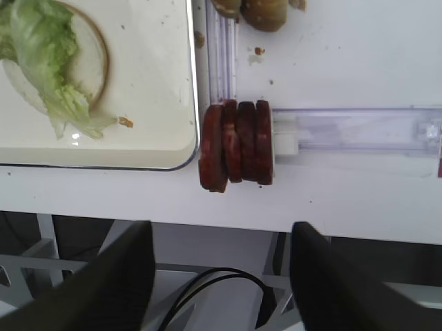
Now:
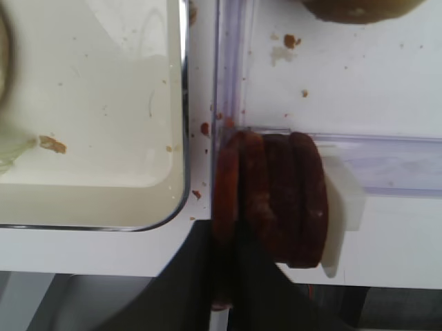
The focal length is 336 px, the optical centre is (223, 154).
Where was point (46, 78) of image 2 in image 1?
[124, 81]
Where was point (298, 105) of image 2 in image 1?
[268, 90]
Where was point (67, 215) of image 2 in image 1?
[130, 163]
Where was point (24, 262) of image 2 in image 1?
[102, 209]
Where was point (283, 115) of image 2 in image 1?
[260, 97]
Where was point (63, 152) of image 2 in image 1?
[131, 126]
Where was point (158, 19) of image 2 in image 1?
[183, 44]
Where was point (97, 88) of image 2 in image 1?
[151, 86]
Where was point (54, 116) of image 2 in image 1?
[127, 104]
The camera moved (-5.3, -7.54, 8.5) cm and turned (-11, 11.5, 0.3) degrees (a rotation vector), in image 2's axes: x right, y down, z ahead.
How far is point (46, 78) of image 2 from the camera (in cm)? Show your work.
Same point in image 1: (124, 81)
Lens distortion: small
Without the rotation = (124, 81) rotated by (11, -11.5, -0.3) degrees = (34, 0)
Disparity in y = 0 - 78 = -78 px
Pixels from centre = 0 - 154 = -154 px
Depth = (focal length * move down - pixels from centre * move ahead) / disparity = (336 * (-7.54) - (-154) * 8.5) / (-78) = (-2533.44 - (-1309)) / (-78) = -1224.44 / (-78) = 15.7 cm
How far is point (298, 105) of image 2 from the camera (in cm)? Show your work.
Same point in image 1: (268, 90)
Lens distortion: small
Without the rotation = (268, 90) rotated by (11, -11.5, -0.3) degrees = (200, 20)
Disparity in x = 200 - 298 = -98 px
Pixels from centre = 200 - 223 = -23 px
Depth = (focal length * move right - pixels from centre * move ahead) / disparity = (336 * (-5.3) - (-23) * 8.5) / (-98) = (-1780.8 - (-195.5)) / (-98) = -1585.3 / (-98) = 16.2 cm
